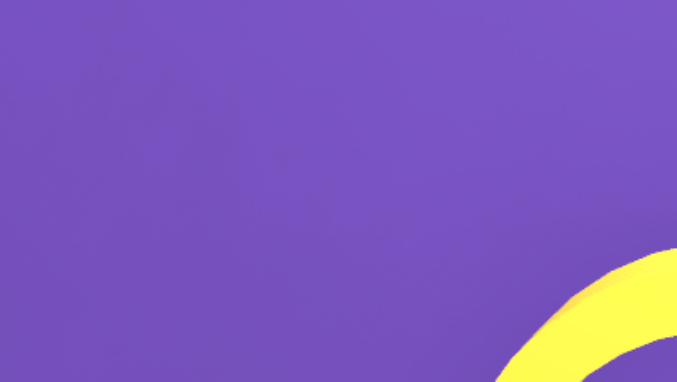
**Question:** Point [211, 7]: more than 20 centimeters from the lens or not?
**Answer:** Yes.

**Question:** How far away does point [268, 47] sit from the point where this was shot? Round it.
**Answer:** ~24 centimeters.

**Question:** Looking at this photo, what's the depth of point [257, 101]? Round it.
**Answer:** ~24 centimeters.

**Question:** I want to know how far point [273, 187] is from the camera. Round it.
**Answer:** ~24 centimeters.

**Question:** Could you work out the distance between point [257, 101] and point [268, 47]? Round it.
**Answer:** ~1 centimeter.

